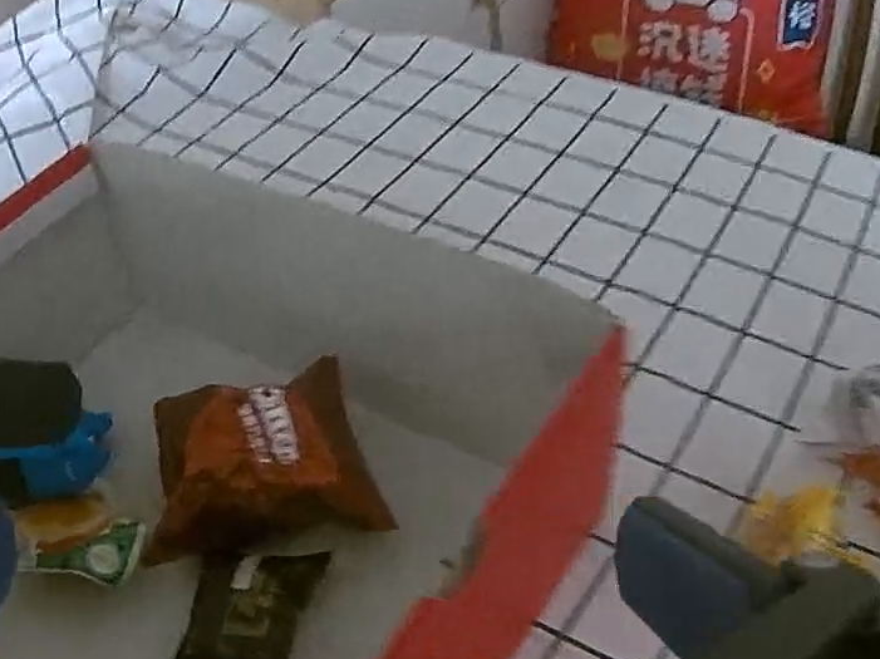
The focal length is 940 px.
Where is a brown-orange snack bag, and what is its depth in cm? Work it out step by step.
Position in the image: (259, 456)
Endpoints: (160, 470), (357, 443)
Size in pixels = √((357 - 160)² + (470 - 443)²) = 199 px
Physical size ≈ 8.3 cm
Depth = focal length × physical size / size in pixels = 940 × 8.3 / 199 = 39.2 cm
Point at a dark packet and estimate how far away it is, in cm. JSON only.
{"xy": [246, 619], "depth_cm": 32.7}
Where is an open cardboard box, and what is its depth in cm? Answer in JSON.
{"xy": [340, 249], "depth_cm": 38.1}
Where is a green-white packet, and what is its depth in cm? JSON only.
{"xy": [87, 556], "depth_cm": 35.6}
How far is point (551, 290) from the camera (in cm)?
31.8
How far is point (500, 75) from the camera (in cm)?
64.1
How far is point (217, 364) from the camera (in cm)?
46.5
